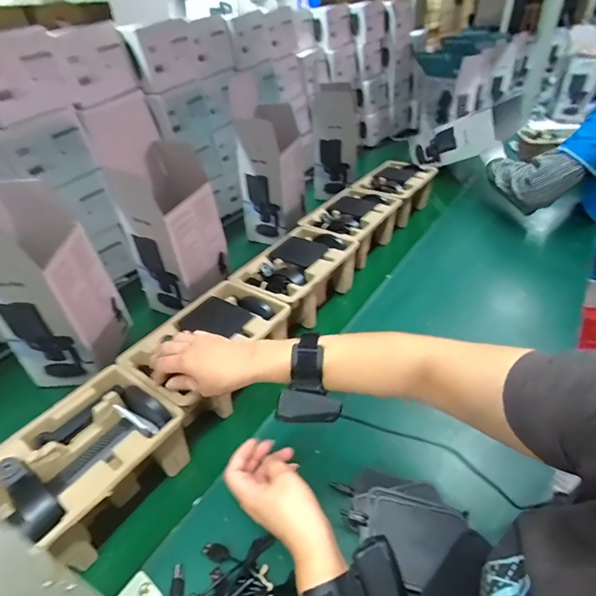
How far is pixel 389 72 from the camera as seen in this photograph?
148.5cm

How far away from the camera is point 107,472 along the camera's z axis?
0.387 meters

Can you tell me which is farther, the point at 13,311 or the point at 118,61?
the point at 118,61

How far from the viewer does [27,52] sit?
0.594 metres

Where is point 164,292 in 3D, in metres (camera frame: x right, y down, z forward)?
(-0.260, -0.011, 0.713)

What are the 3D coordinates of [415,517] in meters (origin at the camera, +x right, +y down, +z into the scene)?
(0.130, 0.244, 0.408)

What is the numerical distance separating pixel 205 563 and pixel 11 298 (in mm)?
425

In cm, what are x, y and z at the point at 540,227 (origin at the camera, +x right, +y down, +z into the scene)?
(58.8, -17.1, 89.3)

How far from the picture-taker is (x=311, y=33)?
1.242 m

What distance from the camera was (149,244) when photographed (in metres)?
0.645

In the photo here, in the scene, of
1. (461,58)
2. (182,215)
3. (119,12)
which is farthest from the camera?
(119,12)

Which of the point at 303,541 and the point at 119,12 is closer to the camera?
the point at 303,541

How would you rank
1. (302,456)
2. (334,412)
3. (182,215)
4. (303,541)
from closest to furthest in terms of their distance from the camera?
(303,541)
(334,412)
(302,456)
(182,215)

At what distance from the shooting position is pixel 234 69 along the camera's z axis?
0.973m

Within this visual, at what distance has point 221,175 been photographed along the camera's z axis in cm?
101.0

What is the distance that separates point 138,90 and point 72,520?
0.785 m

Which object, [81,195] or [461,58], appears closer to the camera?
[81,195]

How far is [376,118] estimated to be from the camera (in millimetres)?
1514

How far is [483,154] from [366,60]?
70.8 centimetres

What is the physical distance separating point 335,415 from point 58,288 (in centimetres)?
41.3

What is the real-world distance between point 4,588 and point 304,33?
145.3cm

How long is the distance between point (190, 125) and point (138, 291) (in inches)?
16.63

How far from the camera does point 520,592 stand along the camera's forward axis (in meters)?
0.261
